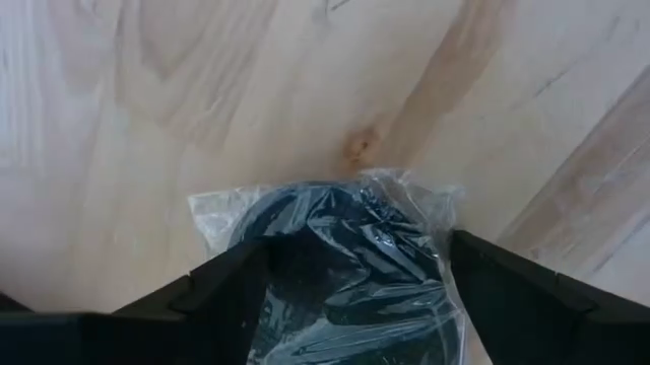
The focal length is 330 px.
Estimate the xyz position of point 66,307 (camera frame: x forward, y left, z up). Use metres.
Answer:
(0.181, 0.146, -0.068)

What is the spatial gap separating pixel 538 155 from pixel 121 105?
14.0cm

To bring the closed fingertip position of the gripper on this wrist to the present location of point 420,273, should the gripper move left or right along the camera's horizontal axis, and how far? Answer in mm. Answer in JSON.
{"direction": "right", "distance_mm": 19}

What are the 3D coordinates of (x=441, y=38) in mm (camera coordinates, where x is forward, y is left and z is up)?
(86, -30, 39)

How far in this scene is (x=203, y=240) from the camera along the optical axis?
0.436 feet

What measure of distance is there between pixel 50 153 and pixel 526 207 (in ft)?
0.603

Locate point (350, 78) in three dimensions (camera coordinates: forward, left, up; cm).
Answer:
(9.6, -0.7, 3.2)

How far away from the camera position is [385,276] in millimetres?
105

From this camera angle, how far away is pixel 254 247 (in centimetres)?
9.2

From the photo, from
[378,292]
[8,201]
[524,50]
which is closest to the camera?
[524,50]

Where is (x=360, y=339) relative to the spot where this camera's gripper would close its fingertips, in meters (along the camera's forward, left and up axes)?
(0.001, -0.001, -0.033)

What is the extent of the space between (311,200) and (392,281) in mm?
37

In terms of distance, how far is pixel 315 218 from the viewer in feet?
0.340

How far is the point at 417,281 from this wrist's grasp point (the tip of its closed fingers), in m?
0.022

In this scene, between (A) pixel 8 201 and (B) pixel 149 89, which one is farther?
(A) pixel 8 201

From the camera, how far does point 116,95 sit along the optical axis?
0.391 ft

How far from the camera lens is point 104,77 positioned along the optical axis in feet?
0.386

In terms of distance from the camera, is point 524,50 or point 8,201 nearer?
point 524,50

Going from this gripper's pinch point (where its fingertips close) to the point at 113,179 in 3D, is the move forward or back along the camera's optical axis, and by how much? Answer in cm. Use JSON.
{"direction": "forward", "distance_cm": 2.6}

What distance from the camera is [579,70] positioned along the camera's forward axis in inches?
3.21

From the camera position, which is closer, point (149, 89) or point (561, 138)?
point (561, 138)

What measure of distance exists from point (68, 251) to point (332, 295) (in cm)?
14.1

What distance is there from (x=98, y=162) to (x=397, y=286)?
0.128 meters

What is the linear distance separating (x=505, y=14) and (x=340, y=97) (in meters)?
0.047

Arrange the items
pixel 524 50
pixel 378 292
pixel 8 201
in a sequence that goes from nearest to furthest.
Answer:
pixel 524 50, pixel 378 292, pixel 8 201

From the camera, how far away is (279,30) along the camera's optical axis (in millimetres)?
96

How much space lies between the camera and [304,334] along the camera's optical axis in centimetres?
11.2
